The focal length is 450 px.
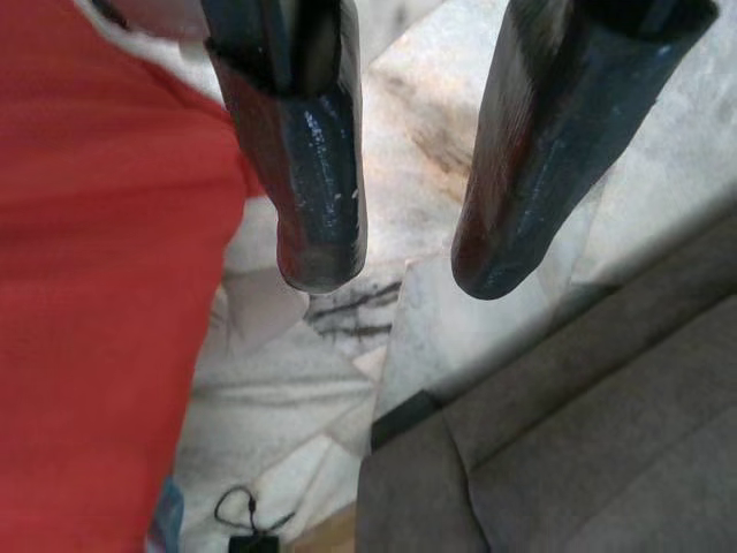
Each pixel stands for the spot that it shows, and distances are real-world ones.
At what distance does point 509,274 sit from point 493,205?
0.069 ft

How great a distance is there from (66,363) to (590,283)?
2.469ft

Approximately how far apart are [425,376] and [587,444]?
1.091 ft

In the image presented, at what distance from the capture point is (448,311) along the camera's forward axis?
75.2 centimetres

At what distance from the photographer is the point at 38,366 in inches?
10.29

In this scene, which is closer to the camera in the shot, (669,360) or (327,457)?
(669,360)

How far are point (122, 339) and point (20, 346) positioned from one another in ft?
0.20

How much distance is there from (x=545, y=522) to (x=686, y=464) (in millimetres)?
153

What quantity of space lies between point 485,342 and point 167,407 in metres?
0.58

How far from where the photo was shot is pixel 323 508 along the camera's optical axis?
92.3 cm

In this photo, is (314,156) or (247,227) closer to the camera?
(314,156)

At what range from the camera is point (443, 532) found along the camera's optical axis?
580mm

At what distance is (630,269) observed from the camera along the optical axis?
0.78 metres

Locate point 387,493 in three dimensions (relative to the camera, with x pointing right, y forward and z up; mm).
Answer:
(24, 678, -317)

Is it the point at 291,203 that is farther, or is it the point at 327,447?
the point at 327,447

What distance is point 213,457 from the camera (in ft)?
2.69

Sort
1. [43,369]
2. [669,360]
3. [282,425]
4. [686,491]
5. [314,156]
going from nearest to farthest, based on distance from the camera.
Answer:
[314,156] → [43,369] → [686,491] → [669,360] → [282,425]

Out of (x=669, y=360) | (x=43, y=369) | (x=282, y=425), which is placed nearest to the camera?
(x=43, y=369)

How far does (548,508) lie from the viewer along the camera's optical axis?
49.3 centimetres

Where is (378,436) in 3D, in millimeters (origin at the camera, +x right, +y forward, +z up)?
(12, 801, -272)

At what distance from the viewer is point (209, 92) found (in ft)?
1.79

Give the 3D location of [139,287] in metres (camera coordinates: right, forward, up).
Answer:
(-0.173, 0.339, -0.005)

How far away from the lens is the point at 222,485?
853mm
